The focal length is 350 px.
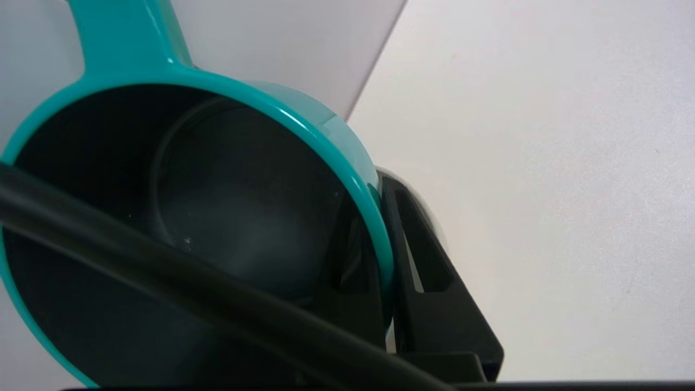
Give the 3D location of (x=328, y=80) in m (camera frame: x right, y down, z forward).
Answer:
(-0.012, -0.089, 0.276)

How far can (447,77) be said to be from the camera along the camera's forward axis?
0.25 m

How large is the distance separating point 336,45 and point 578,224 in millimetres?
209

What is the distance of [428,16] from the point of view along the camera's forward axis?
266mm

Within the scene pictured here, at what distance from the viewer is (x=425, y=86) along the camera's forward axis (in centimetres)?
25.8

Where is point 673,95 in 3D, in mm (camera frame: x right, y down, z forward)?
(184, -55, 195)

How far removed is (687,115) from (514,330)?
0.500ft

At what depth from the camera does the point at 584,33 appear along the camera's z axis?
0.22 meters

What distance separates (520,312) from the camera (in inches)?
8.13

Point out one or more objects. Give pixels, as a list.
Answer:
- bowl (428,216)

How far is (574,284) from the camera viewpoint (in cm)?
19.8

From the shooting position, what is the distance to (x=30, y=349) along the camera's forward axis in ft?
1.34

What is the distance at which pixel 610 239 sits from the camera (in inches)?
7.64

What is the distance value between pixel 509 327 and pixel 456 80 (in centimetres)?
16.6

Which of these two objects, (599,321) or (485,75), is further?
(485,75)

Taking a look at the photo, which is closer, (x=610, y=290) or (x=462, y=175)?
(x=610, y=290)

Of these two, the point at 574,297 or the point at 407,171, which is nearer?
the point at 574,297
